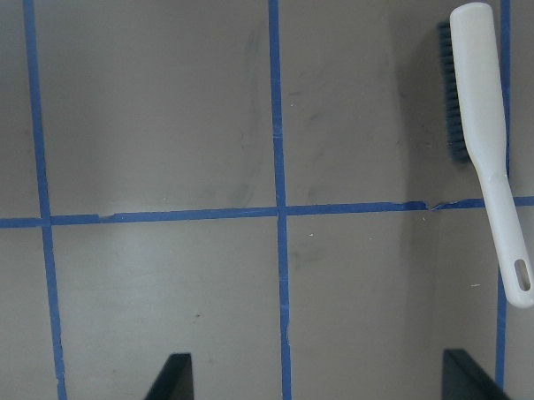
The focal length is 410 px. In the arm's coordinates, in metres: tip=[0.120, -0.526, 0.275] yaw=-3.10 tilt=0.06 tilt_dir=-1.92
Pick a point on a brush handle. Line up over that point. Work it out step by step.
Brush handle: at (522, 293)
Where the gripper would land: (291, 256)
Offset right in the image ≈ 0.196 m
Offset up in the image ≈ -0.024 m
Image right, in the arm's axes = (cos(yaw), sin(yaw)) = (cos(-3.10), sin(-3.10)) = (-0.999, -0.042)
Image up, in the arm's axes = (-sin(yaw), cos(yaw)) = (0.042, -0.999)
Move = offset right · image right + offset up · image up = 0.196 · (-0.999, -0.042) + (-0.024) · (0.042, -0.999) = (-0.197, 0.016) m
Target = tip + move = (0.120, -0.526) + (-0.197, 0.016) = (-0.077, -0.510) m
Distance to move = √((-0.197)² + 0.016²) = 0.198 m
Lined up before moving (within 0.02 m)? 0.198 ≥ 0.02, so no
